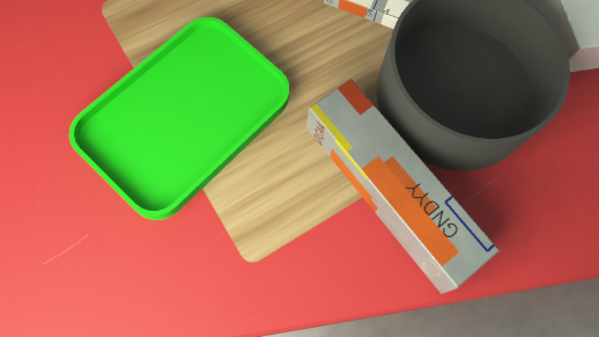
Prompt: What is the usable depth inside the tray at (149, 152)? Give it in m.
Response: Roughly 0.009 metres

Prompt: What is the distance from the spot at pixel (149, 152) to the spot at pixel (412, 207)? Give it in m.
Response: Roughly 0.169 metres

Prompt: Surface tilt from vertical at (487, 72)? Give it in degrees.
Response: Roughly 90°

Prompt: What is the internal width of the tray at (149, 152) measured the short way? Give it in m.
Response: Roughly 0.083 metres

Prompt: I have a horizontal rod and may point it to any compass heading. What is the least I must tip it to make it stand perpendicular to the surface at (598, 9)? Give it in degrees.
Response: Roughly 90°

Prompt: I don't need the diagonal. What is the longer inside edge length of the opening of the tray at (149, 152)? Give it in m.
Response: Roughly 0.123 metres

